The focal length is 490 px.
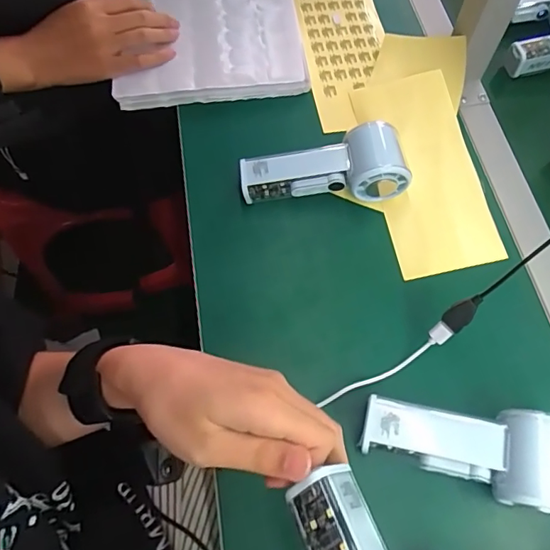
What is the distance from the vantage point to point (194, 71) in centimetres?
50.5

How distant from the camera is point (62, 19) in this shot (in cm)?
45.7

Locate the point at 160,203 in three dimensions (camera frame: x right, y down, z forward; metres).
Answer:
(-0.216, -0.147, 0.995)

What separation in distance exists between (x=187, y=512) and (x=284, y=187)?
321mm

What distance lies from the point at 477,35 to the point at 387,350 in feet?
1.08

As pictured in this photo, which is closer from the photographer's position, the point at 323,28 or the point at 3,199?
the point at 323,28

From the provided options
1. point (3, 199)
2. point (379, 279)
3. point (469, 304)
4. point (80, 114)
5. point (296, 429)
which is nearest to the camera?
point (296, 429)

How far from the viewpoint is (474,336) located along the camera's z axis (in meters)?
0.42

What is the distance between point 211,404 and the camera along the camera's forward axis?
0.28m

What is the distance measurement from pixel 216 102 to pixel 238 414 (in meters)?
0.34

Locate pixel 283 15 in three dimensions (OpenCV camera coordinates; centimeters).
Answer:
(0.9, -31.2, 55.3)

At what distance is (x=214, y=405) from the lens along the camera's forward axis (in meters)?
0.28

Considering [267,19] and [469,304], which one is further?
[267,19]

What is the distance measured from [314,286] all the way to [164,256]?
27.64 inches

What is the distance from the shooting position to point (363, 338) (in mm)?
422

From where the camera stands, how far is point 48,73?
1.591ft

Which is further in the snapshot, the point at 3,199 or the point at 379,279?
the point at 3,199

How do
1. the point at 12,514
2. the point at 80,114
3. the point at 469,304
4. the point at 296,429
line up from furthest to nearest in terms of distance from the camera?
the point at 80,114, the point at 469,304, the point at 12,514, the point at 296,429

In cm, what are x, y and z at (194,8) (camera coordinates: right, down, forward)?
(-9.0, -29.9, 52.6)

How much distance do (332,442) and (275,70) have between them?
38.2 centimetres

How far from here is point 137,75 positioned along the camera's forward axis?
0.50 m

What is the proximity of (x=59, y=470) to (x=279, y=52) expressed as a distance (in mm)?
423

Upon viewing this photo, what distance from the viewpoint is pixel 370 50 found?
1.738 feet
